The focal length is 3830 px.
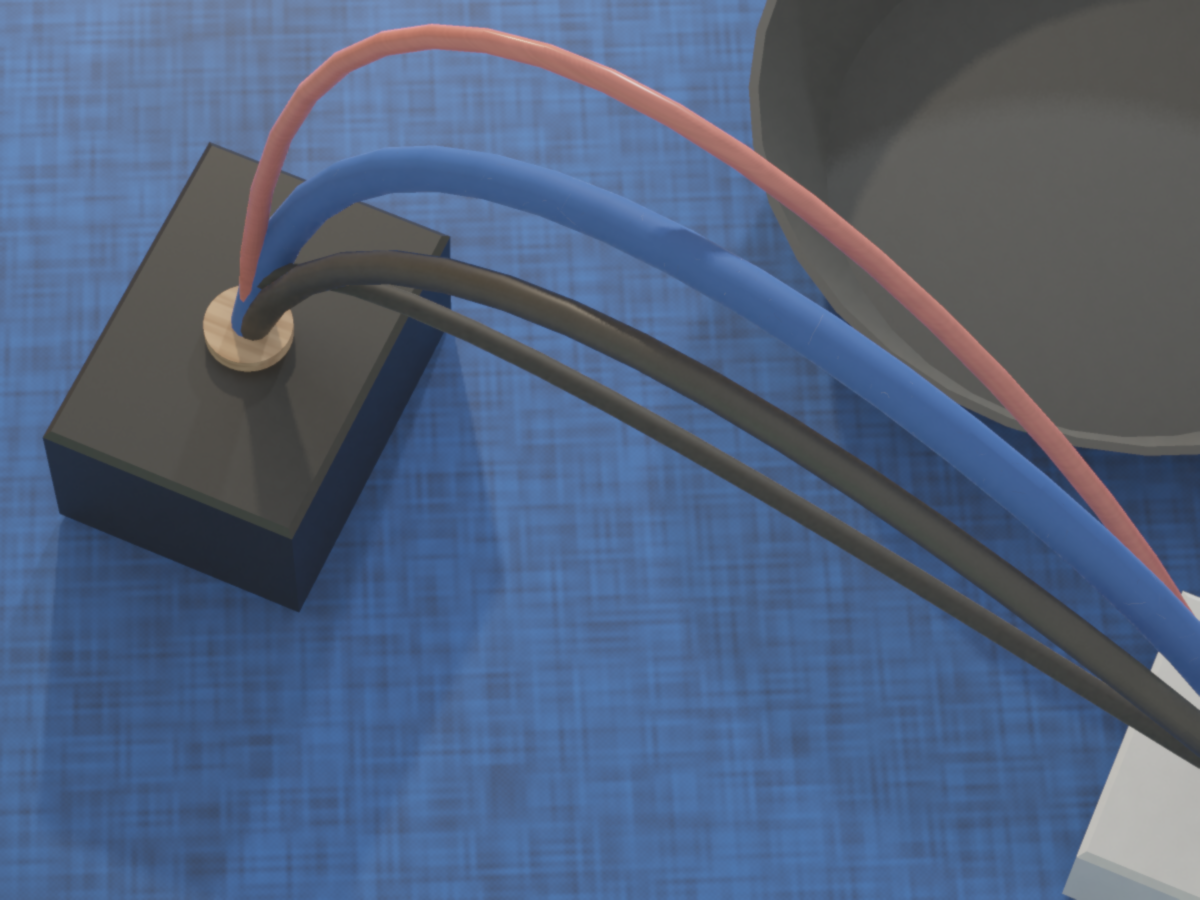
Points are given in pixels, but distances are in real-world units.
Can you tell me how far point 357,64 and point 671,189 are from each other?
23.2cm

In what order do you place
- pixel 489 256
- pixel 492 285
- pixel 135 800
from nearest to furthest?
pixel 492 285, pixel 135 800, pixel 489 256

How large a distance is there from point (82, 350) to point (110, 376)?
68 mm

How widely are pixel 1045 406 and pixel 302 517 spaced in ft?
0.780

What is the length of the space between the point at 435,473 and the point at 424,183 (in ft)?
0.574

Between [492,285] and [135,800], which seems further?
[135,800]

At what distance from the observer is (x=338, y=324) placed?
1.124m

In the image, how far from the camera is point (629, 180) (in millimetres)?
1212

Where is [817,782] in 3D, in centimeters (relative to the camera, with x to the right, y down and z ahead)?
(6.4, 9.7, 112.2)

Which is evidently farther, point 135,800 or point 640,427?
point 135,800

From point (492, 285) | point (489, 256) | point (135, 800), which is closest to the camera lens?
point (492, 285)

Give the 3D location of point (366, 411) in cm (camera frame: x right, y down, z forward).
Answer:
(-6.8, -1.1, 112.3)

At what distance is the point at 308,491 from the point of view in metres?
1.099

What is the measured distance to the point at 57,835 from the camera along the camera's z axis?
1107mm

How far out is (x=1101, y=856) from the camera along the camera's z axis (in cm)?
107.8

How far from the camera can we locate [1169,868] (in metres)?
1.077

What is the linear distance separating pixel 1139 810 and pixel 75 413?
32.6 centimetres

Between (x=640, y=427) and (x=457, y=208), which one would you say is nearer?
(x=640, y=427)

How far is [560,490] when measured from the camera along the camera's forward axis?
1162 millimetres

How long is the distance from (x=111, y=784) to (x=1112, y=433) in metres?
0.321

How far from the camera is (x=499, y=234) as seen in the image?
3.943 feet

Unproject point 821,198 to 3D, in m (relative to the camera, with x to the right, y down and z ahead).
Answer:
(0.069, -0.079, 1.201)

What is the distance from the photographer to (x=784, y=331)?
92.1cm
